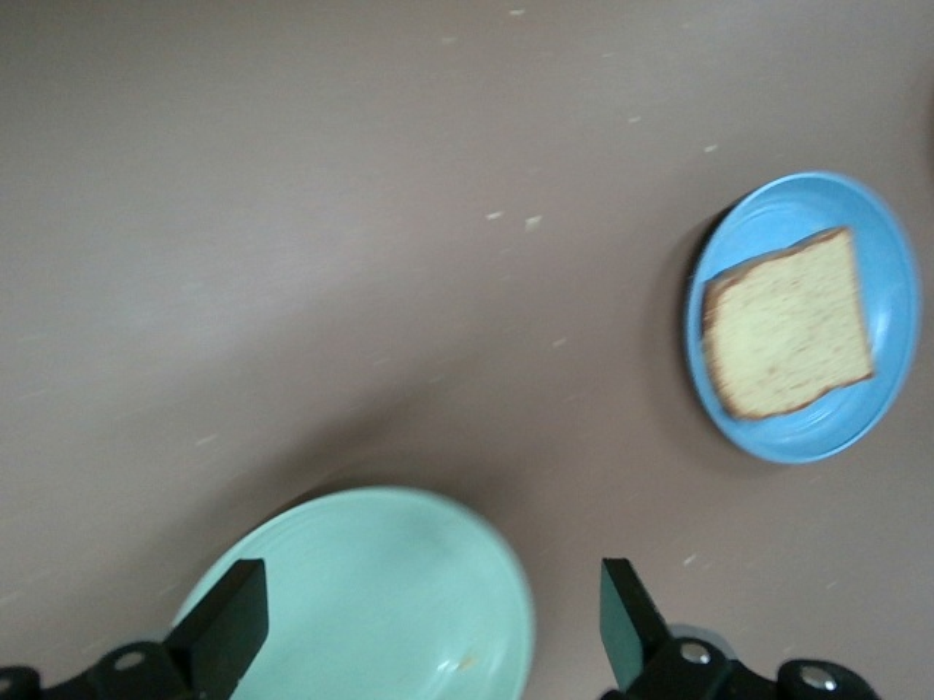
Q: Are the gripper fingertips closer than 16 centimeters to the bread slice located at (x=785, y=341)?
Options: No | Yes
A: No
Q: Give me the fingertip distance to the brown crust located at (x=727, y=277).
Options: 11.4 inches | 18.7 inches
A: 11.4 inches
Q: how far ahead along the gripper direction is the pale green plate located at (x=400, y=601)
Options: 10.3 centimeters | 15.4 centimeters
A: 15.4 centimeters
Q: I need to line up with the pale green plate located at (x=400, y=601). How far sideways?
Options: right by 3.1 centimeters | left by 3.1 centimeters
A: left by 3.1 centimeters
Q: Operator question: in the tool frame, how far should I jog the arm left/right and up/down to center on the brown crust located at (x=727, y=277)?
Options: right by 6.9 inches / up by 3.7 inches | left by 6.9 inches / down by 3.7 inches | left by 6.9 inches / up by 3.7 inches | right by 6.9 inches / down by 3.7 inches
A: right by 6.9 inches / up by 3.7 inches
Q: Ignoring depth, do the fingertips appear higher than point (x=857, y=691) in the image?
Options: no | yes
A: yes
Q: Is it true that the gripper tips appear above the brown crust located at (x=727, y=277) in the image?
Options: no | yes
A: no
